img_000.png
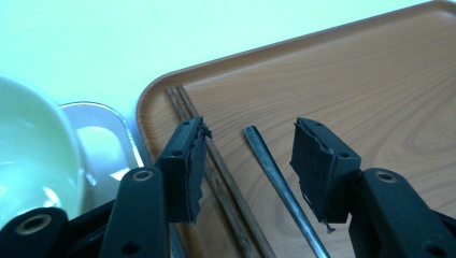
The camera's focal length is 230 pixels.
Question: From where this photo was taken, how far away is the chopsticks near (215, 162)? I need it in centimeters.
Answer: 15.0 cm.

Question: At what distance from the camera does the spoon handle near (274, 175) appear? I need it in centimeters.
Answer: 15.0 cm.

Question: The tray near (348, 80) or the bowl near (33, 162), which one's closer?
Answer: The bowl.

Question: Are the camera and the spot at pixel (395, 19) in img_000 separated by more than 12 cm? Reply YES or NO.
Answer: YES.

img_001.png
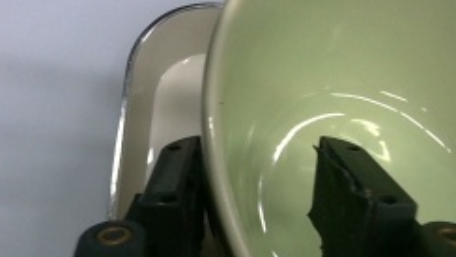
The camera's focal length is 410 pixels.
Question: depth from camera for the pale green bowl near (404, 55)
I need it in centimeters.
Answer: 12.8 cm.

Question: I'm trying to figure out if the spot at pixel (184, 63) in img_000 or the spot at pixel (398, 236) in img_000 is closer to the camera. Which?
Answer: The spot at pixel (398, 236) in img_000.

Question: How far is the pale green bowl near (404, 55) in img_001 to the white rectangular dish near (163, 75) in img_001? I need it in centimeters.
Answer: 7.8 cm.

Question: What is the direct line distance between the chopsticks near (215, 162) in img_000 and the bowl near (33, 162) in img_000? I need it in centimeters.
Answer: 9.9 cm.

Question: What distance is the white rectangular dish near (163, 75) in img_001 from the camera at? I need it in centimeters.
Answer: 14.2 cm.

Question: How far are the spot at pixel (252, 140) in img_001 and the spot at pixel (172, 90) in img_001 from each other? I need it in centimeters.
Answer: 4.3 cm.

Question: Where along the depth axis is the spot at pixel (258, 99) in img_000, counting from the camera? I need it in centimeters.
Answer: 17.9 cm.

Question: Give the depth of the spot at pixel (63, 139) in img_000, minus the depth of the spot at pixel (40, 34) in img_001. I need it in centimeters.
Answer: -4.1 cm.

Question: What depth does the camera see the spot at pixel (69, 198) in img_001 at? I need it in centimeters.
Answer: 11.8 cm.

